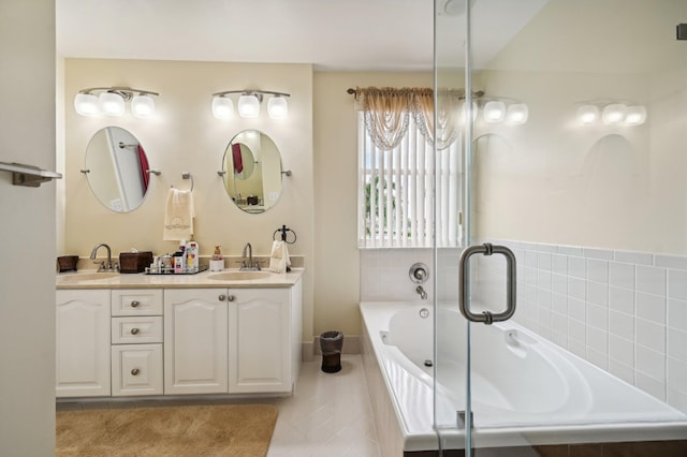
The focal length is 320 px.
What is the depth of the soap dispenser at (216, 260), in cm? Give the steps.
Edge pixels: (216, 245), (216, 271)
Physical size ≈ 21.8 cm
Size in pixels = 271 - 245 = 26 px
Depth = focal length * physical size / size in pixels = 320 * 21.8 / 26 = 268.3 cm
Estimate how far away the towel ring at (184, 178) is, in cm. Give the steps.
Edge pixels: (170, 186), (194, 186)
Physical size ≈ 20.5 cm
Size in pixels = 194 - 170 = 24 px
Depth = focal length * physical size / size in pixels = 320 * 20.5 / 24 = 273.3 cm
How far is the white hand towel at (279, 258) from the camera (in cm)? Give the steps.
Edge pixels: (282, 240), (279, 272)
Physical size ≈ 26.2 cm
Size in pixels = sqrt((282 - 279)^2 + (272 - 240)^2) = 32 px
Depth = focal length * physical size / size in pixels = 320 * 26.2 / 32 = 262.0 cm
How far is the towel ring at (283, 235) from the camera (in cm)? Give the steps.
Edge pixels: (272, 235), (297, 235)
Physical size ≈ 21.5 cm
Size in pixels = 297 - 272 = 25 px
Depth = focal length * physical size / size in pixels = 320 * 21.5 / 25 = 275.2 cm
